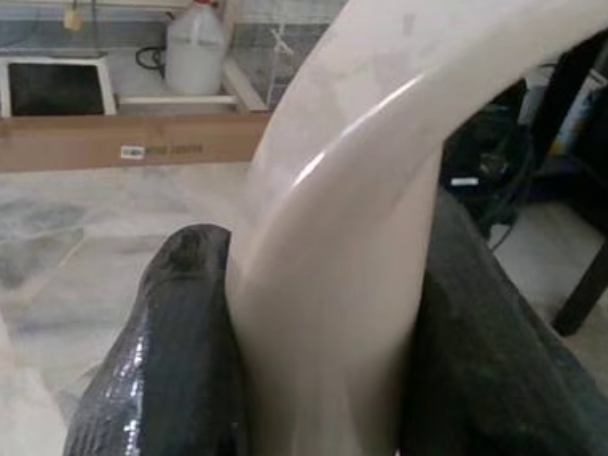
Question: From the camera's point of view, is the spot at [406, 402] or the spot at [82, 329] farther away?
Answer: the spot at [82, 329]

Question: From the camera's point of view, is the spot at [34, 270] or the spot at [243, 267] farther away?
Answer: the spot at [34, 270]

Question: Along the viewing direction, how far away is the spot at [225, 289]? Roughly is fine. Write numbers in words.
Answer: seven centimetres

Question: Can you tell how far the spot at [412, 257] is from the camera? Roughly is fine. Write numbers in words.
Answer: six centimetres

